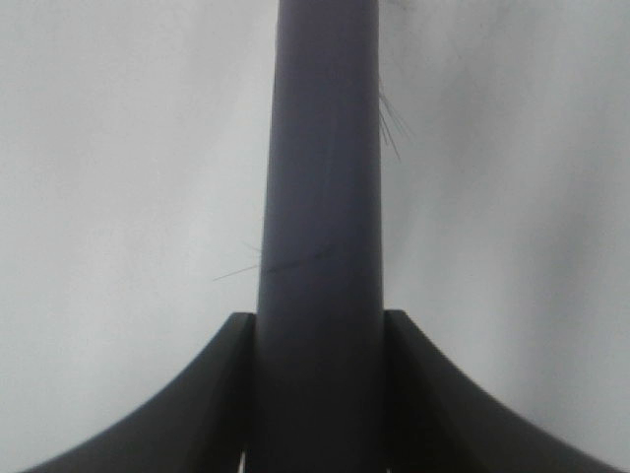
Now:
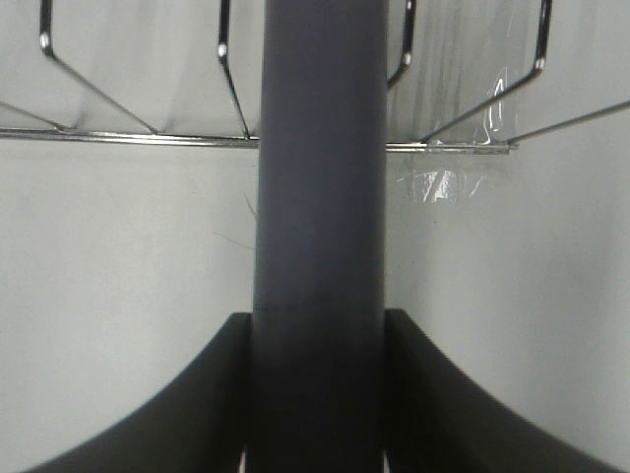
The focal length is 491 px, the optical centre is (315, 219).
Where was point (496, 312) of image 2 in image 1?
[526, 113]
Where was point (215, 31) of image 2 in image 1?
out of view
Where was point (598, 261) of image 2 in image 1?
[612, 80]
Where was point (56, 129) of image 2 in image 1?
out of view
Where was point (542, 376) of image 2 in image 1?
[555, 170]
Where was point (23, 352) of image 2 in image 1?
[153, 96]
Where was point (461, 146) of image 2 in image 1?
out of view
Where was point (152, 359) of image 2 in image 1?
[251, 116]
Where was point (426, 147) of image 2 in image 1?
out of view
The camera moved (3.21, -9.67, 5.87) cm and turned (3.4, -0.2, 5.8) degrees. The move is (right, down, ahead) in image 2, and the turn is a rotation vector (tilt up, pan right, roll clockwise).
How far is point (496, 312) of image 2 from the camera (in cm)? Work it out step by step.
Same point in image 1: (526, 113)
Lens distortion: small
With the camera's turn undone = (526, 113) rotated by (-3.4, 0.2, -5.8) degrees = (515, 122)
Shift in y = 122 - 312 = -190 px
Pixels from centre = 122 - 219 = -97 px
Depth = (focal length * move down - pixels from centre * move ahead) / shift = (491 * (-9.67) - (-97) * 5.87) / (-190) = (-4747.97 - (-569.39)) / (-190) = -4178.58 / (-190) = 22.0 cm
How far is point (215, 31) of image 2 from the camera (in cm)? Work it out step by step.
Same point in image 1: out of view, so can't triangulate
Estimated depth ≈ 20.7 cm
